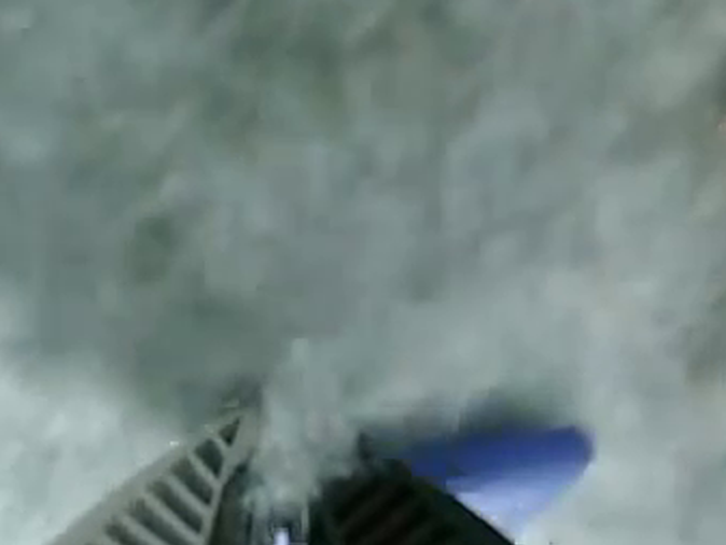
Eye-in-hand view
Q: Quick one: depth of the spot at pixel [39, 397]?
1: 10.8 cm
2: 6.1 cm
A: 1
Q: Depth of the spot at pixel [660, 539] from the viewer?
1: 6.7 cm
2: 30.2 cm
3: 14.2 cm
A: 3
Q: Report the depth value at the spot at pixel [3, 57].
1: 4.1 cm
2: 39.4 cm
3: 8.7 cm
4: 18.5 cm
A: 3
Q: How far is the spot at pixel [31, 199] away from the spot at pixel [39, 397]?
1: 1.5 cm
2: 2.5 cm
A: 2
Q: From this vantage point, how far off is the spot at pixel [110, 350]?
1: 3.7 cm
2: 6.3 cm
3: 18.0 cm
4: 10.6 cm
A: 4
